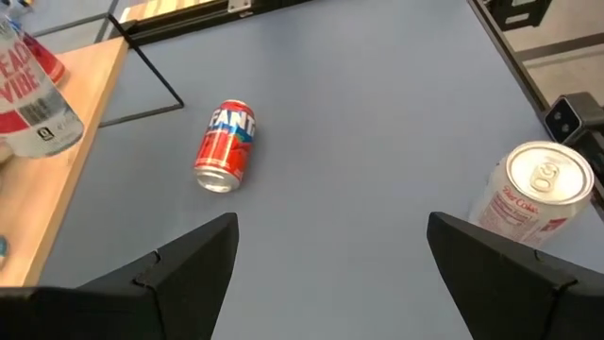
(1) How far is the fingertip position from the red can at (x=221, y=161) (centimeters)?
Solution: 29.7 centimeters
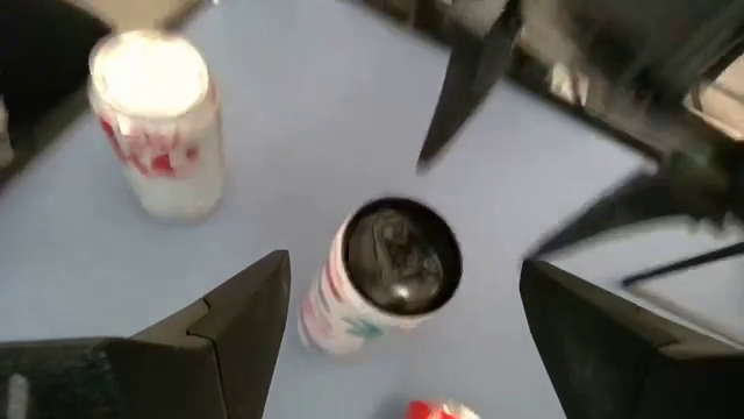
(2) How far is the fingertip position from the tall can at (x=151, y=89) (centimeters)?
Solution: 17.9 centimeters
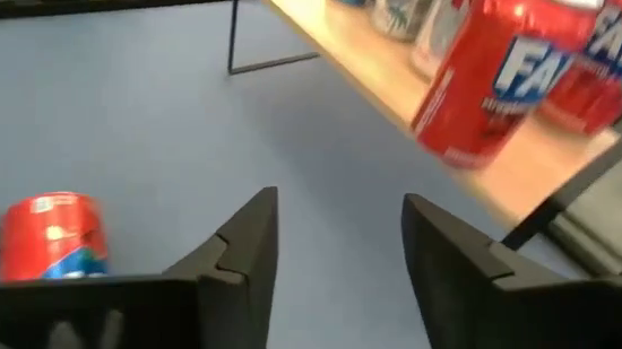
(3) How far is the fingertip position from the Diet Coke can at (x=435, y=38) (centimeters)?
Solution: 25.3 centimeters
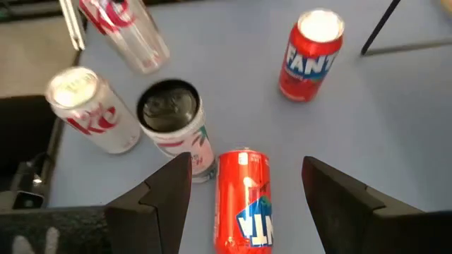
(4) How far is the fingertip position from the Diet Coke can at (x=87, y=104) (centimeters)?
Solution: 21.3 centimeters
